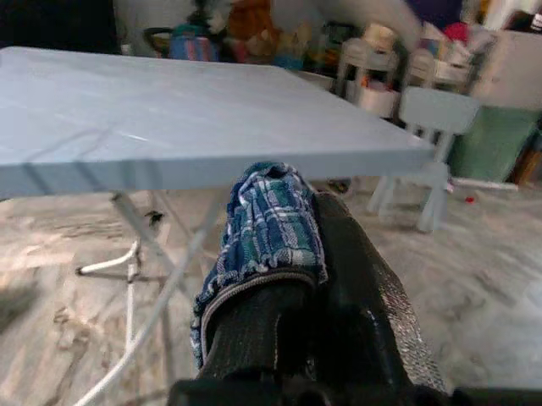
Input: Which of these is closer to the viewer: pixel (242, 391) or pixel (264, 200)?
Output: Pixel (242, 391).
